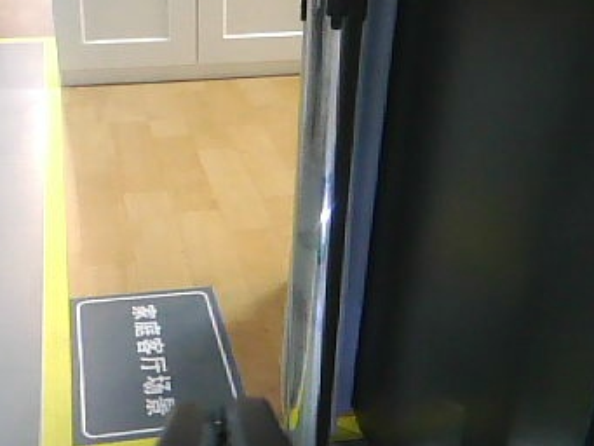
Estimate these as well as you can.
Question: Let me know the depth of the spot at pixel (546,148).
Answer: 81.2 centimeters

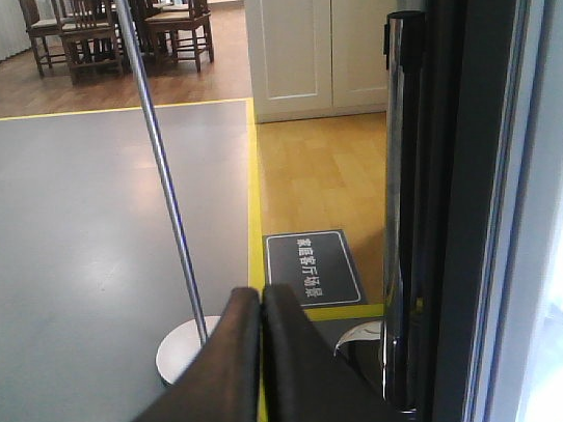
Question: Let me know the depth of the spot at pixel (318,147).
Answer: 274.5 centimeters

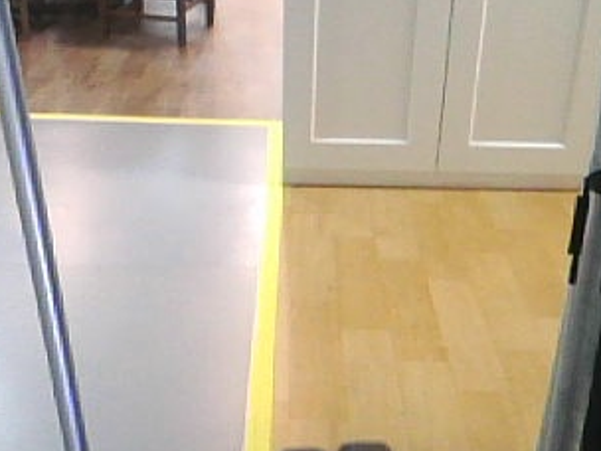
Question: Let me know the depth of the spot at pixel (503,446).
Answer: 188.4 centimeters

